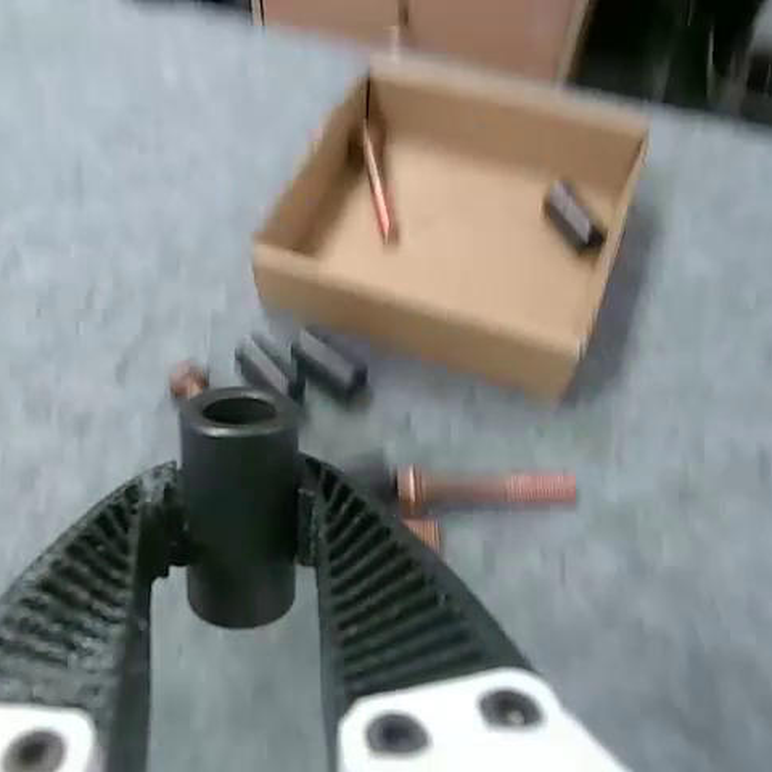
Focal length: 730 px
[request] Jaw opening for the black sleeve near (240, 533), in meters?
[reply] 0.020 meters
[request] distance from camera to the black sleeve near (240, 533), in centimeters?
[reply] 11.9 centimeters
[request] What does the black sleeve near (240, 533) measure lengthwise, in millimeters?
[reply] 42 millimeters
